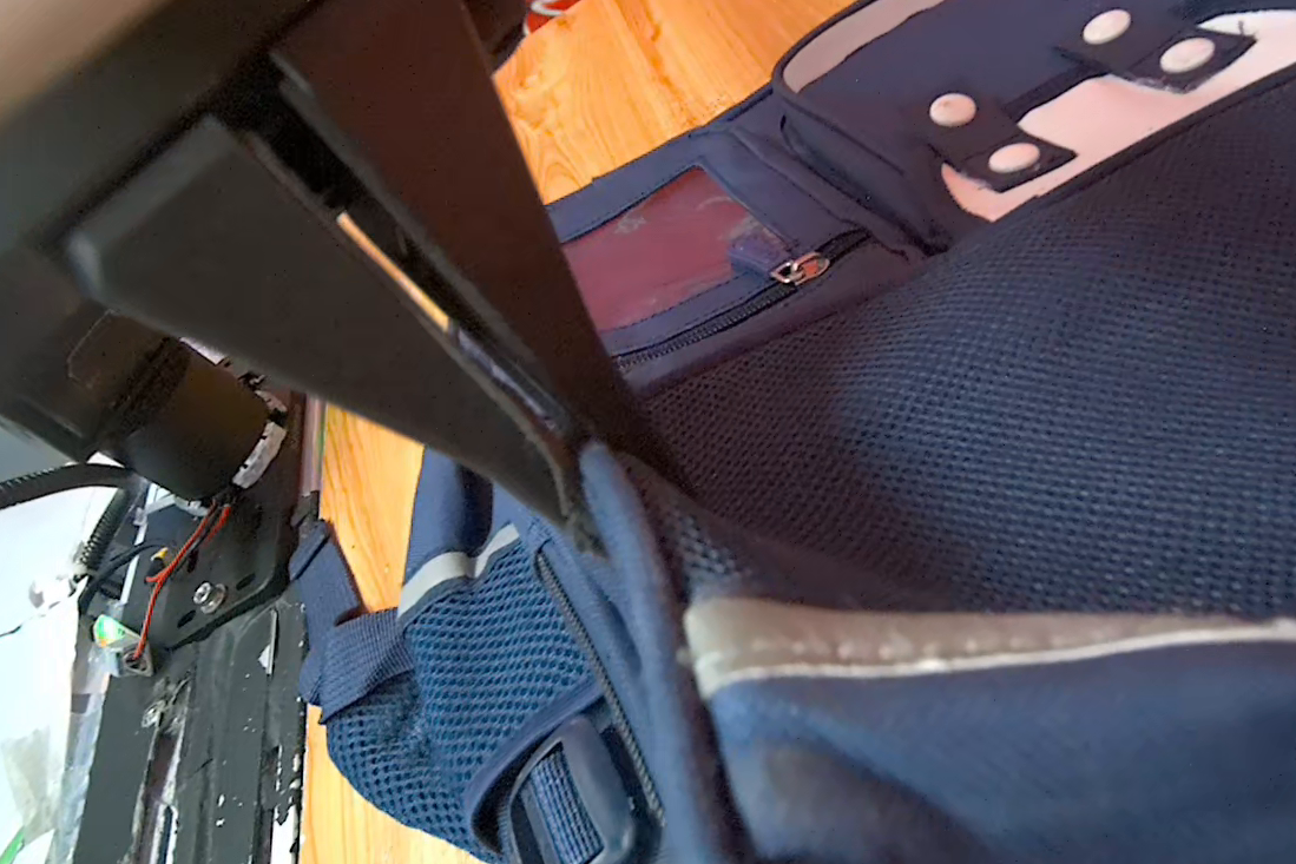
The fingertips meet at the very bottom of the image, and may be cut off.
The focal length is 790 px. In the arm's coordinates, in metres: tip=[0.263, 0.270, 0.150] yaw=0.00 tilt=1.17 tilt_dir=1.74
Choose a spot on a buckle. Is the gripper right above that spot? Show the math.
Buckle: at (577, 808)
Going straight down, the gripper lands at: (727, 848)
Error right in the picture ~ -0.063 m
Error up in the picture ~ 0.023 m
Picture right, in the arm's axes = (cos(yaw), sin(yaw)) = (cos(0.00), sin(0.00)) = (1.000, 0.000)
Picture up, in the arm's axes = (-sin(yaw), cos(yaw)) = (0.000, 1.000)
Move = error right * picture right + error up * picture up = -0.063 * (1.000, 0.000) + 0.023 * (0.000, 1.000) = (-0.063, 0.023) m
Target = tip + move = (0.263, 0.270) + (-0.063, 0.023) = (0.200, 0.293) m
Length of the move = sqrt((-0.063)**2 + 0.023**2) = 0.067 m
Lined up (within 0.02 m)? 0.067 >= 0.02, so no
